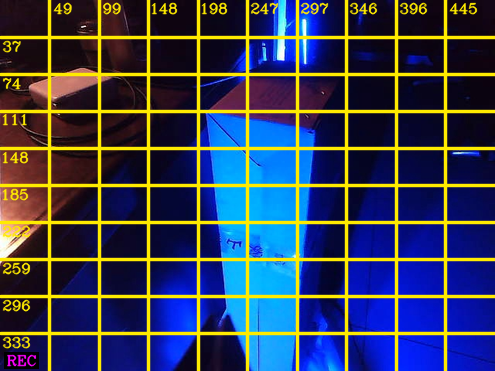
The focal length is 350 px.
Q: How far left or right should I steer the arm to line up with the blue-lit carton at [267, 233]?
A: right by 2.2 cm
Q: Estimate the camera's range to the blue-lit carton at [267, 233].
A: about 41.7 cm
